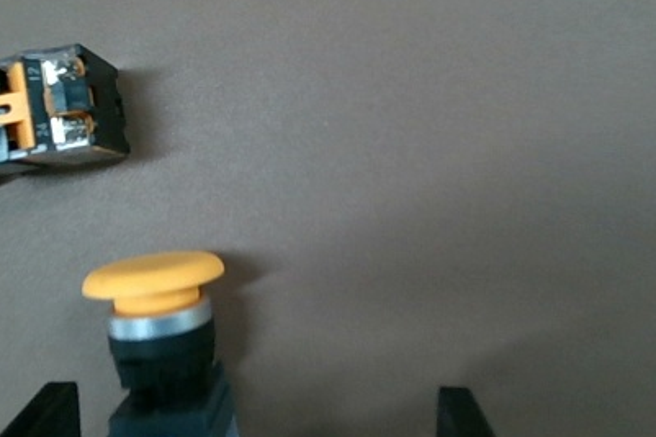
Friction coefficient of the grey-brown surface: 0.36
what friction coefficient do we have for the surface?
0.36
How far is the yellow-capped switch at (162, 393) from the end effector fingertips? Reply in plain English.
From the fingertips, the distance to the yellow-capped switch at (162, 393) comes to 2.9 cm.
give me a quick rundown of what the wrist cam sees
A plain grey-brown surface with a yellow mushroom-head push button on a dark body at the lower left, and a small black and orange electrical-looking block cut off by the left edge above it. Two dark gripper fingertips poke in along the bottom, and the right side is mostly empty with soft shadows.
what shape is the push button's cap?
It's a wide, round mushroom-style disc.
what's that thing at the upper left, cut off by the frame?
It's a small black and orange block that looks like an electrical component.
